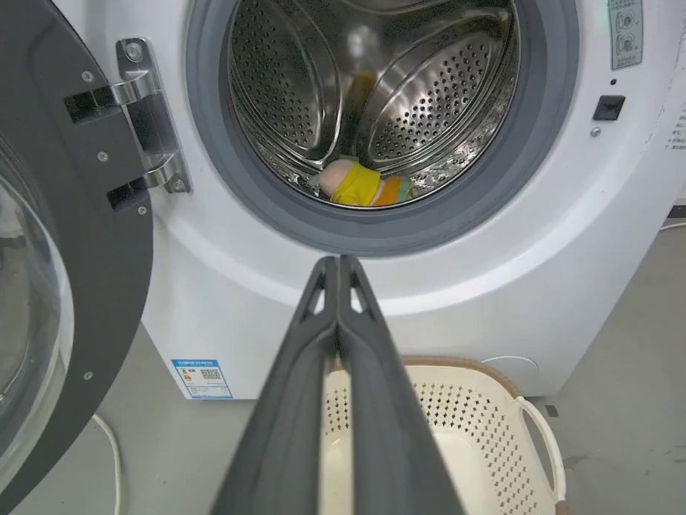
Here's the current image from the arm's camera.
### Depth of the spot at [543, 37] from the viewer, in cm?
Maybe 28.1 cm.

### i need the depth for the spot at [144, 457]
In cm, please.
The camera is 56.4 cm from the spot at [144, 457].

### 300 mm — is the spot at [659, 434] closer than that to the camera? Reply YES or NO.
NO

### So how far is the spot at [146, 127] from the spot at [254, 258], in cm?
Somewhere around 17.9 cm.

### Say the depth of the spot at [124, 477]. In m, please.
I'd estimate 0.541 m.

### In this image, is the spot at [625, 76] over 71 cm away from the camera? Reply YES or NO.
NO

